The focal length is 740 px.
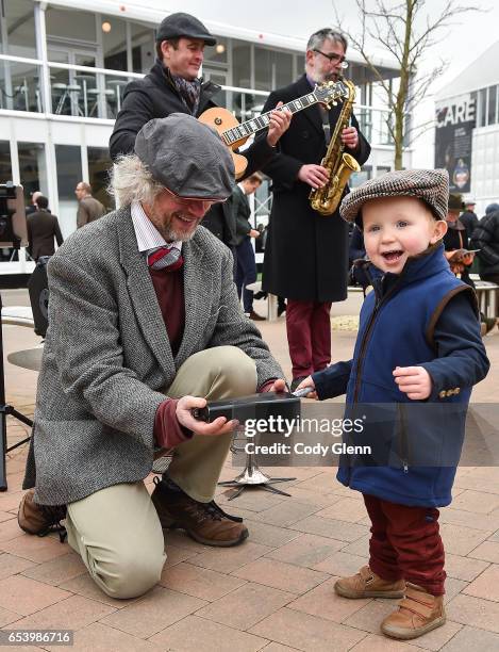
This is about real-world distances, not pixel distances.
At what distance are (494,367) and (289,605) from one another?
4553 millimetres

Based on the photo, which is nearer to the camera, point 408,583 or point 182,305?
point 408,583

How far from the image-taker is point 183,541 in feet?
9.62

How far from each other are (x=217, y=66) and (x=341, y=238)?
1818 cm

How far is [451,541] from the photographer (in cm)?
281

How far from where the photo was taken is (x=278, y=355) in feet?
23.3

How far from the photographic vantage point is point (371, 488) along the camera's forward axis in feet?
7.09

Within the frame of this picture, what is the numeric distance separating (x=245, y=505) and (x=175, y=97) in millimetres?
2065

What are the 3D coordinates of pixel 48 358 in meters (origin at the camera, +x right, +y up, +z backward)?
(-0.72, -0.12, -2.66)

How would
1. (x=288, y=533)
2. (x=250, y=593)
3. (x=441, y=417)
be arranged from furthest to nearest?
(x=288, y=533), (x=250, y=593), (x=441, y=417)

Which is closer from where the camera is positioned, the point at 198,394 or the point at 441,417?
the point at 441,417

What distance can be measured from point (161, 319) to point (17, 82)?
16.6 m

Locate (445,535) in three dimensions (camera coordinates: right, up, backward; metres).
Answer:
(0.76, -0.81, -2.87)

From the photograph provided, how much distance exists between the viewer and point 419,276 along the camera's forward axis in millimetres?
2156

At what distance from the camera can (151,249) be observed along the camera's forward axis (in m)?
2.57

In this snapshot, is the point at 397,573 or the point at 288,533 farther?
the point at 288,533

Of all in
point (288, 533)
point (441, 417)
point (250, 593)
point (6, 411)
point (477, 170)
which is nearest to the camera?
point (441, 417)

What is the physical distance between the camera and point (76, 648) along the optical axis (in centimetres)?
212

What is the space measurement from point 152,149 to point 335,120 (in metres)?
2.68

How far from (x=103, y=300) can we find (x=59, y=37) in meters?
18.6

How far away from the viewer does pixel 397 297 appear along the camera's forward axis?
218 cm

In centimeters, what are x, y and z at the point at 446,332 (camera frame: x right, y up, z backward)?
(54, -2, -205)

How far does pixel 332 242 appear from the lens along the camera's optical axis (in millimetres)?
4844
